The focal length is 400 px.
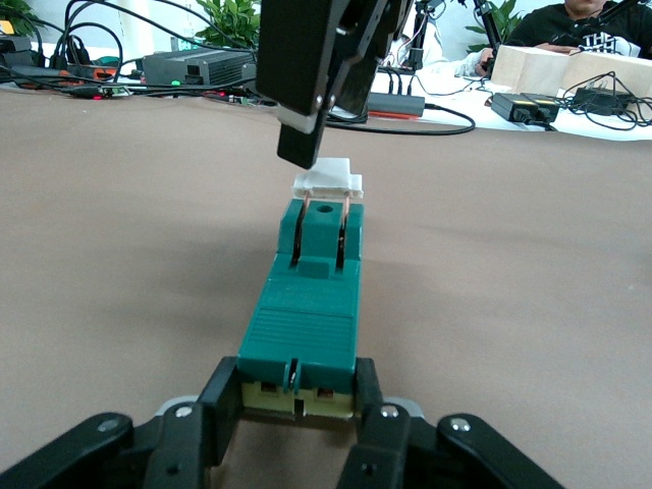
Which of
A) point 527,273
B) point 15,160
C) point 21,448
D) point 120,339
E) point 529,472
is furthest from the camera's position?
point 15,160

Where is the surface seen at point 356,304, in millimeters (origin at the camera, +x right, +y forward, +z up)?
(11, 167, -23)

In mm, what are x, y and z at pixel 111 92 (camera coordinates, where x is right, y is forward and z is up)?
(-338, 609, 244)

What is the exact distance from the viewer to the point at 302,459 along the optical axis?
0.139 metres

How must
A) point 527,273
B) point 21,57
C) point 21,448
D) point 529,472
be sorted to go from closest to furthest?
1. point 529,472
2. point 21,448
3. point 527,273
4. point 21,57

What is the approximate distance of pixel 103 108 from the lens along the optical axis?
21.81 inches

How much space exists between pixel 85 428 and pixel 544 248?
285 mm

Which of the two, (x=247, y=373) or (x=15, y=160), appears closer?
(x=247, y=373)

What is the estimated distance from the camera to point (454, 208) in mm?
331

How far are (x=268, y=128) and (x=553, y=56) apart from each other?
2.387 ft

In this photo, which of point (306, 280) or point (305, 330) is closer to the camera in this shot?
point (305, 330)

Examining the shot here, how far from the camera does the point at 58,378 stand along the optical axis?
0.163m

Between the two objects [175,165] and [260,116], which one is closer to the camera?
[175,165]

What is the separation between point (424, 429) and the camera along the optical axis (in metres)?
0.116

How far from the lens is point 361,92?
243mm

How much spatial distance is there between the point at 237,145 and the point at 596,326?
1.229 feet

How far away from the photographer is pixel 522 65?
883mm

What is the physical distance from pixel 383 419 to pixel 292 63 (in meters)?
0.139

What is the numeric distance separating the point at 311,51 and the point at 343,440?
0.499 ft

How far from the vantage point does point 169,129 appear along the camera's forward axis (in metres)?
0.484

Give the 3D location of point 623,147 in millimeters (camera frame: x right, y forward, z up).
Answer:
(402, 532, 138)

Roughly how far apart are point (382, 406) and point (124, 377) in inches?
4.43

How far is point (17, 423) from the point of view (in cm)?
14.5
